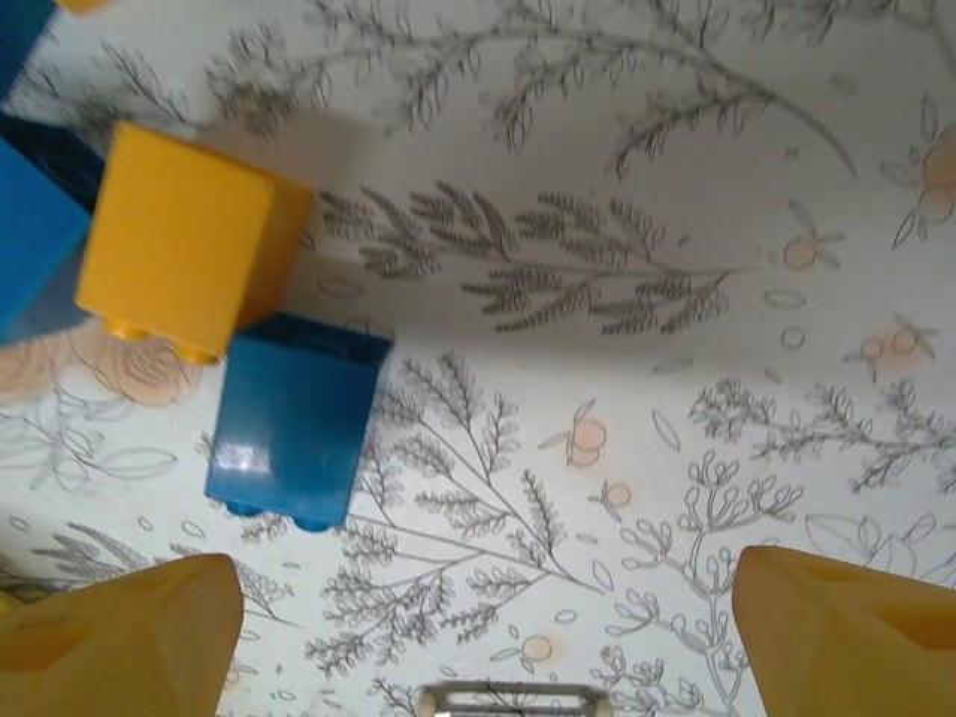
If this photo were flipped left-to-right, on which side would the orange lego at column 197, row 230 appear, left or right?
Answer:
Right
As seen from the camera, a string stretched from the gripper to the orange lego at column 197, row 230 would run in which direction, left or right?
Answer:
Left
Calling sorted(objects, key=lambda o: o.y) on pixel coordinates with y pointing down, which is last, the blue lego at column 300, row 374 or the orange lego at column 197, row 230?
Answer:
The blue lego
